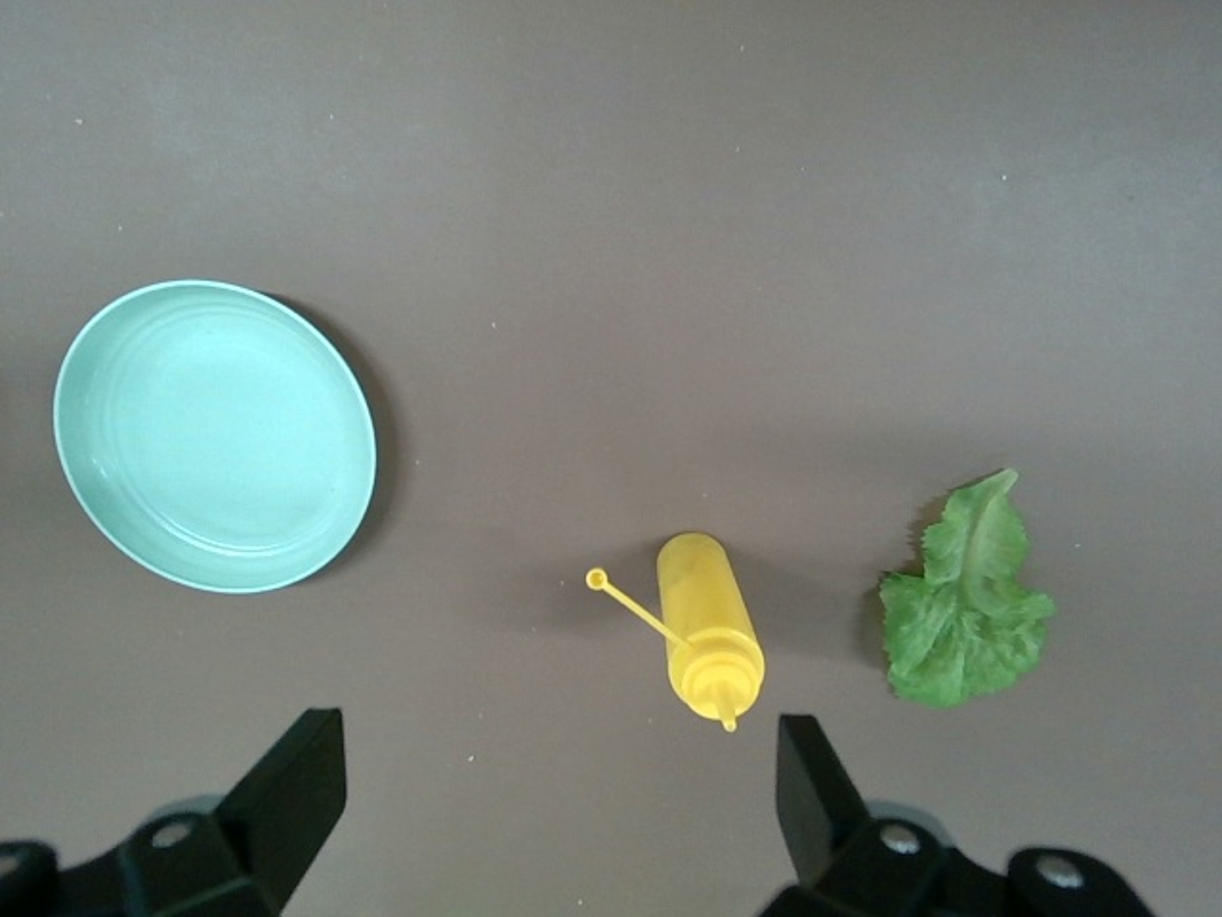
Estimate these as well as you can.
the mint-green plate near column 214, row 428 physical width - 19.9 cm
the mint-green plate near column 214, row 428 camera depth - 47.4 cm
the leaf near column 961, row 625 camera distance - 49.8 cm
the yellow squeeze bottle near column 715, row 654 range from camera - 35.3 cm
